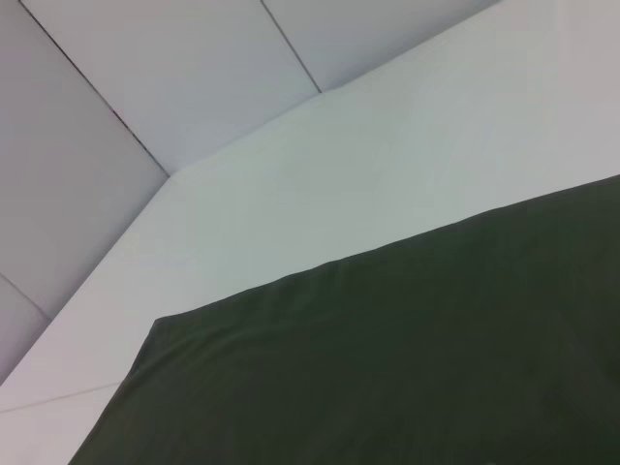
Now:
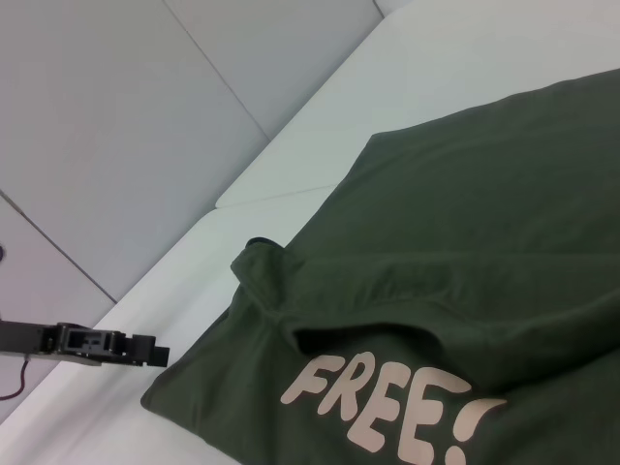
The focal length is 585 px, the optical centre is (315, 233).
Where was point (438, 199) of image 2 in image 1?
[219, 407]
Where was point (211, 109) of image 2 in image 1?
out of view
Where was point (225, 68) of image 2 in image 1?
out of view
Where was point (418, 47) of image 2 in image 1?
[200, 213]
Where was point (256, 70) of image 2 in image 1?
[26, 246]
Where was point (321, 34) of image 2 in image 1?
[101, 200]
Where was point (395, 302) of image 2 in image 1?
out of view
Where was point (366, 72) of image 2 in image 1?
[152, 238]
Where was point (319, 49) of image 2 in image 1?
[101, 215]
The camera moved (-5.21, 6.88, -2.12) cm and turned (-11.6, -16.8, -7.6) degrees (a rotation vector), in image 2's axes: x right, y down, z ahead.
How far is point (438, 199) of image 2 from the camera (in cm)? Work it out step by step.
Same point in image 1: (219, 407)
Lens distortion: small
Corrected for the turn = (219, 407) rotated by (11.6, 16.8, 7.6) degrees = (379, 280)
Shift in y = 280 - 199 = 81 px
Pixels from centre = 280 - 233 = 47 px
Depth = (focal length * move down - pixels from centre * move ahead) / shift = (585 * 6.88 - 47 * (-2.12)) / 81 = (4024.8 - (-99.64)) / 81 = 4124.44 / 81 = 50.9 cm
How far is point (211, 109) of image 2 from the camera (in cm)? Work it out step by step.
Same point in image 1: out of view, so can't triangulate
Estimated depth ~ 99.5 cm
